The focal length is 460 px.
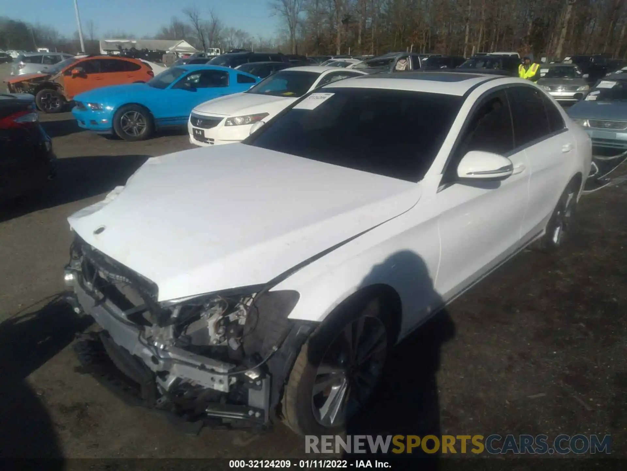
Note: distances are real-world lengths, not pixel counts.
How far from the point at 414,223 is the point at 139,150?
26.8ft

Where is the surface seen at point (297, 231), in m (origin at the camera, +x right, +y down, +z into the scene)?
(-0.08, -0.02, 2.28)

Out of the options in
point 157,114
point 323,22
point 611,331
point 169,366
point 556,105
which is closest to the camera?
point 169,366

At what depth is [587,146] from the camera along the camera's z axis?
4770mm

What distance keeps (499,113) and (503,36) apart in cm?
4858

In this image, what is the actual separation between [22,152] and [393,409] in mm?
4894

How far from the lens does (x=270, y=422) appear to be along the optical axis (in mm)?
2172

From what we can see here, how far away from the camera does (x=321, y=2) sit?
43.9 meters

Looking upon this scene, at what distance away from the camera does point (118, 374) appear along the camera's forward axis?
2334 millimetres

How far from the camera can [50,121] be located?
13.3 m

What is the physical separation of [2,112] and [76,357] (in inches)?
133

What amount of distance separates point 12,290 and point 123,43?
67485 millimetres

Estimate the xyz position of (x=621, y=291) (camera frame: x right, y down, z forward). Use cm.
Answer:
(283, 52, 426)

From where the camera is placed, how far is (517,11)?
42656 millimetres

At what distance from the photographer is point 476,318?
12.3 feet

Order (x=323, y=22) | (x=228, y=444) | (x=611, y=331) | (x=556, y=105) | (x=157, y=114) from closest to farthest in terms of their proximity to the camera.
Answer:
(x=228, y=444) < (x=611, y=331) < (x=556, y=105) < (x=157, y=114) < (x=323, y=22)

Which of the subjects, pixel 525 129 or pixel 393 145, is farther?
pixel 525 129

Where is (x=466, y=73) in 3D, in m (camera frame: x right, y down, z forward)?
(1.34, -1.42, 4.05)

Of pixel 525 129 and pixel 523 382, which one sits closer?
pixel 523 382

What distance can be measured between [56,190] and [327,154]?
5.04m

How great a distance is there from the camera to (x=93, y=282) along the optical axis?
2.48 m

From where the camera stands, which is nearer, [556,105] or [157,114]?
[556,105]

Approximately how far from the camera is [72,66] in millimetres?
14547
